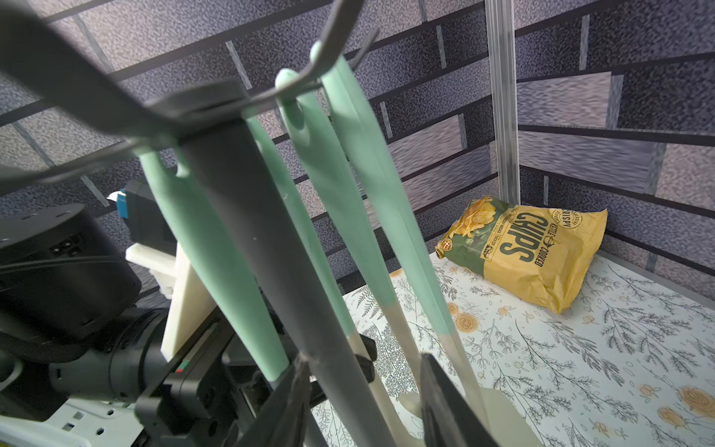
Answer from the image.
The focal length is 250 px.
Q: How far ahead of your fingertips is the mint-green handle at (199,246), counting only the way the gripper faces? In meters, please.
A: about 0.007 m
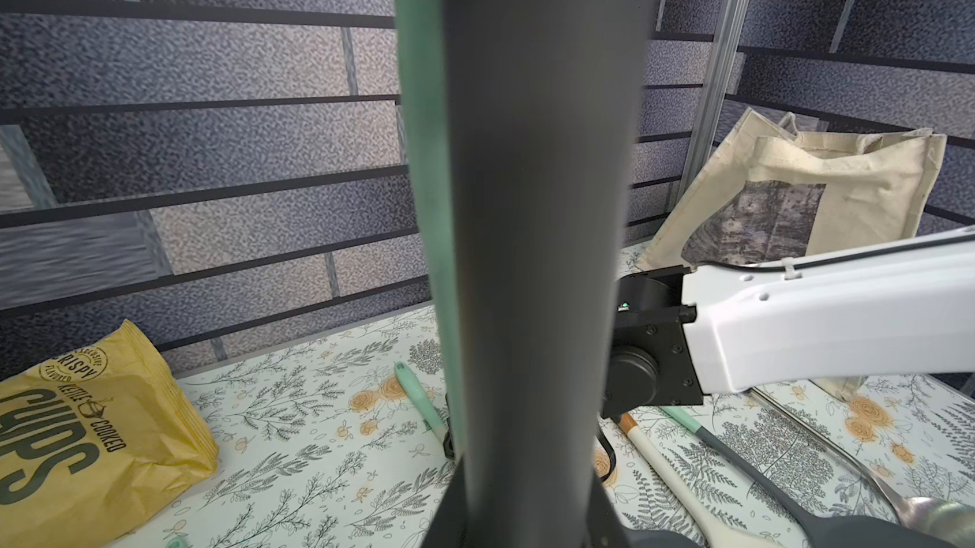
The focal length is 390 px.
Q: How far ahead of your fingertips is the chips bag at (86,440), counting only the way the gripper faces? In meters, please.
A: about 0.157 m
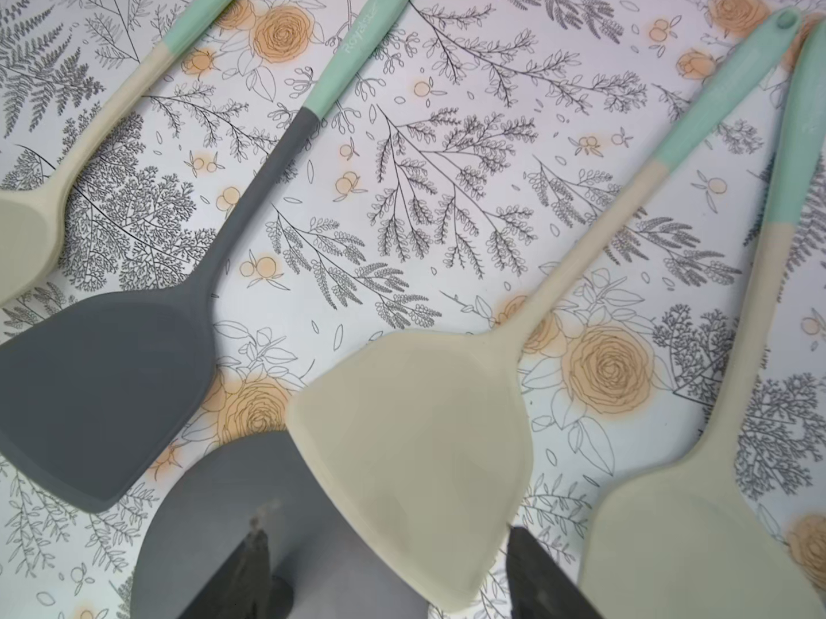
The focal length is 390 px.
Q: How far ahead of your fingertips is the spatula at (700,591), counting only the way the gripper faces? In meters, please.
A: about 0.029 m
